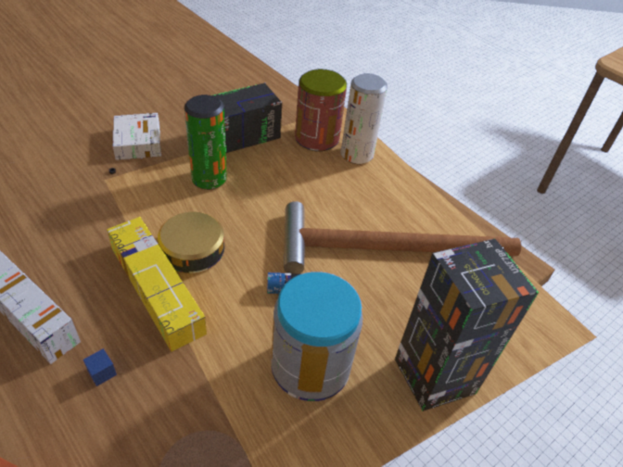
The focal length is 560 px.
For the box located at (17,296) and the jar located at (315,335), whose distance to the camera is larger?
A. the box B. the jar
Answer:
A
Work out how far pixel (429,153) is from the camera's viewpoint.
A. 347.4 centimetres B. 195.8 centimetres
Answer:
B
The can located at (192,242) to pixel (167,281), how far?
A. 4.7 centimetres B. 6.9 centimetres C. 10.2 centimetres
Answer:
B
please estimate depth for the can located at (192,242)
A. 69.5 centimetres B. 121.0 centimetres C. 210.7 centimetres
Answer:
A
